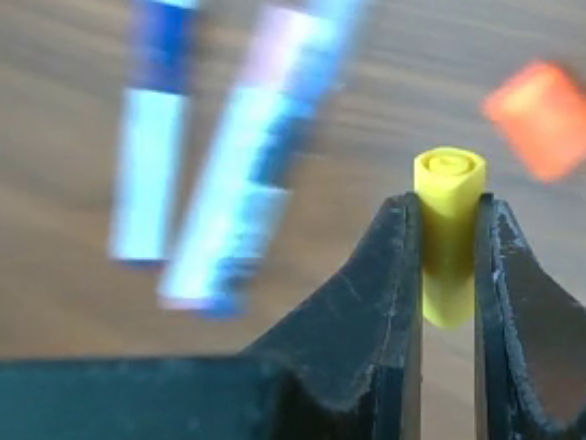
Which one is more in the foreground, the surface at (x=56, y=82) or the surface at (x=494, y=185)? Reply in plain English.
The surface at (x=494, y=185) is closest.
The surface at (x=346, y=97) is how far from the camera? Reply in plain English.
Approximately 30.2 centimetres.
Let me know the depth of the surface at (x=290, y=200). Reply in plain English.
The surface at (x=290, y=200) sits about 32.2 centimetres away.
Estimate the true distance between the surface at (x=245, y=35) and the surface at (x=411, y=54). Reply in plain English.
6.5 centimetres
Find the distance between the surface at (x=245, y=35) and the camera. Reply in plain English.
The camera is 31.6 centimetres from the surface at (x=245, y=35).
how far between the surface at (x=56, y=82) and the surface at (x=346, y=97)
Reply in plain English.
Approximately 12.7 centimetres.
